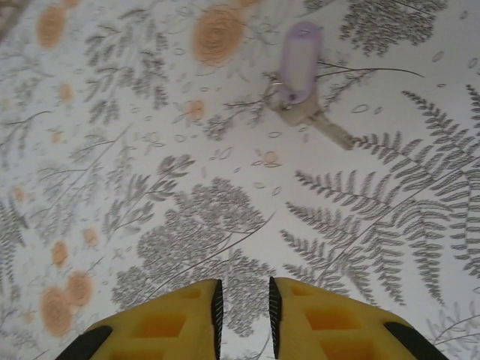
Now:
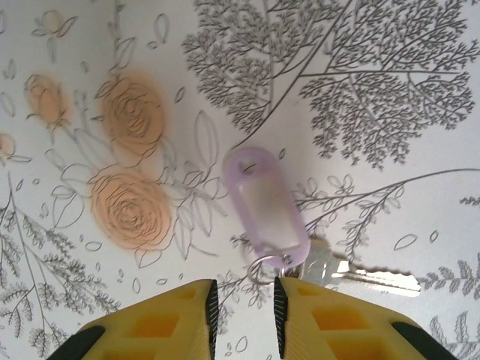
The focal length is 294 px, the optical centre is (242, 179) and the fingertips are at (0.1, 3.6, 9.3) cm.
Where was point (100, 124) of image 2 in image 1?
out of view
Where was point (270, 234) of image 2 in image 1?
[293, 77]
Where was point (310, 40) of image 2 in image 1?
out of view
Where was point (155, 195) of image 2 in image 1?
[236, 30]
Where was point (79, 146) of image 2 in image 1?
out of view
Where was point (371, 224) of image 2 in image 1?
[346, 90]
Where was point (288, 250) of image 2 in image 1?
[296, 91]
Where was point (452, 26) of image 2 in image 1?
out of view
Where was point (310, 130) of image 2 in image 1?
[342, 21]
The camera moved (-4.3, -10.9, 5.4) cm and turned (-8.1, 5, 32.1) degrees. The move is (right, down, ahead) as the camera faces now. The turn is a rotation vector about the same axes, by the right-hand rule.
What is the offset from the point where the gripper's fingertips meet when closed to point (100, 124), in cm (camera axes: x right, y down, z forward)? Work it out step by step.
Match in image 1: out of view, so can't triangulate
Estimated depth ~ 11.6 cm
Right of the camera = (x - centre x) * depth / focal length = (100 - 242) * 11.6 / 294 = -5.6 cm
Down from the camera = (y - centre y) * depth / focal length = (124 - 179) * 11.6 / 294 = -2.2 cm
Offset = (right, down, depth) - fingertips = (-5.6, -2.2, 11.6) - (0.1, 3.6, 9.3) = (-5.7, -5.8, 2.3) cm
Between the fingers? no
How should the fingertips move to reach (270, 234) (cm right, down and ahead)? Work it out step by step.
Match in image 1: (293, 77)
Lens distortion: small
Corrected for the turn = (293, 77) rotated by (8.1, -5, -32.1) degrees = (193, 25)
Disparity in y = 25 - 234 = -209 px
Pixels from centre = 25 - 179 = -154 px
Depth = (focal length * move down - pixels from centre * move ahead) / disparity = (294 * (-10.9) - (-154) * 5.4) / (-209) = (-3204.6 - (-831.6)) / (-209) = -2373 / (-209) = 11.4 cm
Right of the camera = (x - centre x) * depth / focal length = (270 - 242) * 11.4 / 294 = 1.1 cm
Down from the camera = (y - centre y) * depth / focal length = (234 - 179) * 11.4 / 294 = 2.1 cm
Offset = (right, down, depth) - fingertips = (1.1, 2.1, 11.4) - (0.1, 3.6, 9.3) = (1.0, -1.5, 2.1) cm
Between the fingers? no
